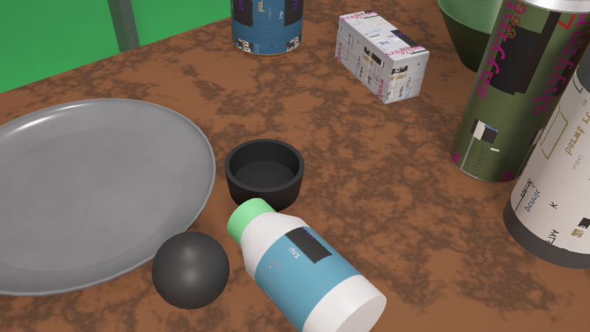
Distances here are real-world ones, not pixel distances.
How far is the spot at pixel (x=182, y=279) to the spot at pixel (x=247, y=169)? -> 12 cm
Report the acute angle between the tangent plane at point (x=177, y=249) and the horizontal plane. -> 12 deg
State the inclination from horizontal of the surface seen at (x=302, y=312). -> 63 deg
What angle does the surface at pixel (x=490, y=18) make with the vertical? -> 34 deg
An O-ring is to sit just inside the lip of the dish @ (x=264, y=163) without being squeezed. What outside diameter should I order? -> 5 cm
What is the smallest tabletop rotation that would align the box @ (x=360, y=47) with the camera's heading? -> 27 deg
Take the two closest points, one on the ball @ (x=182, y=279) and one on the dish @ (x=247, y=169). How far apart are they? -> 5 cm
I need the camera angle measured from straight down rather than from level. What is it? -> 48 deg
